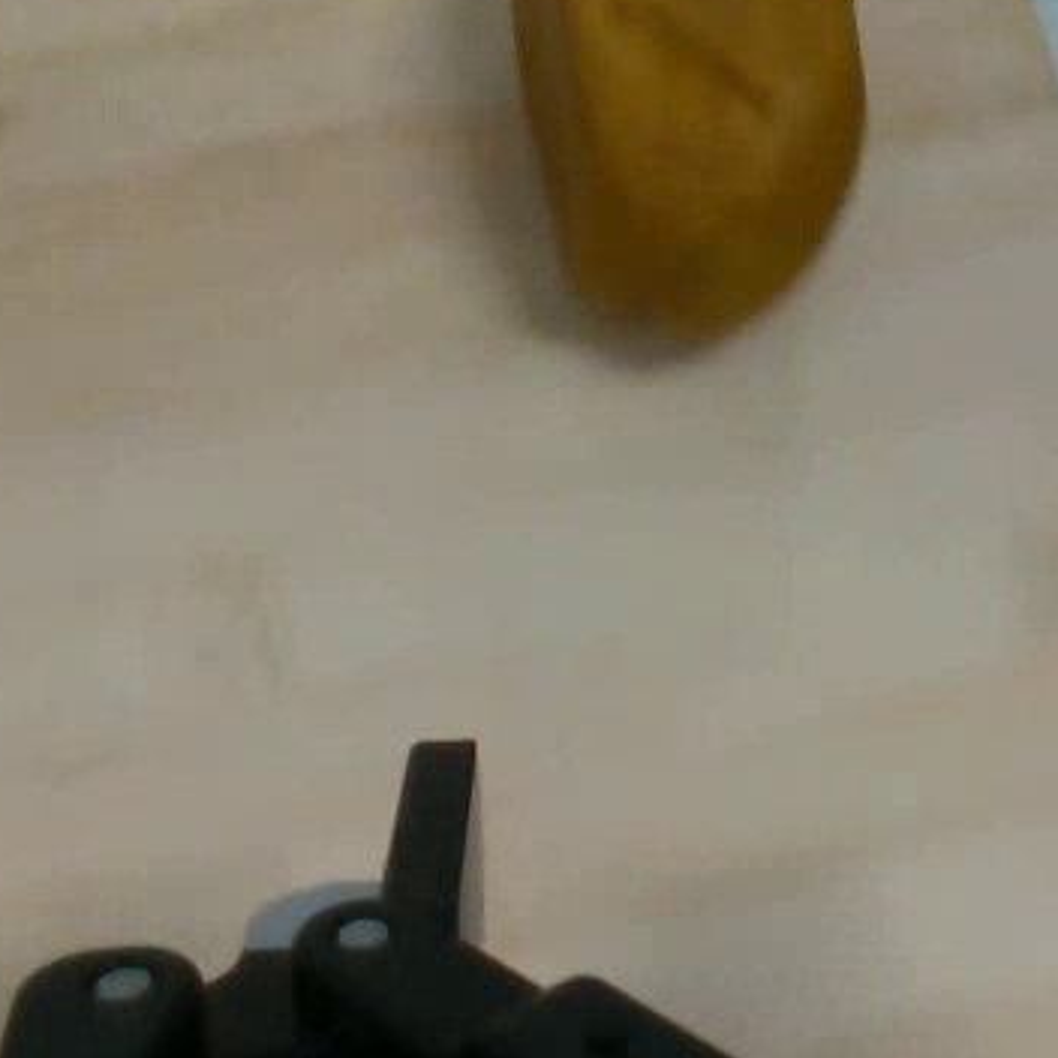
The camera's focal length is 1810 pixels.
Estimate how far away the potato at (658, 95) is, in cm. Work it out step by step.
True span ≈ 5.4 cm
Edges: (526, 108), (864, 77)
Span in the image = sqrt((864 - 526)^2 + (108 - 77)^2) = 339 px
Distance = focal length * true span / span in the image = 1810 * 5.4 / 339 = 28.8 cm
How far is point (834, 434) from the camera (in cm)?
30.7
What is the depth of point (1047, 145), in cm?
32.4
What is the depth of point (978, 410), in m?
0.309
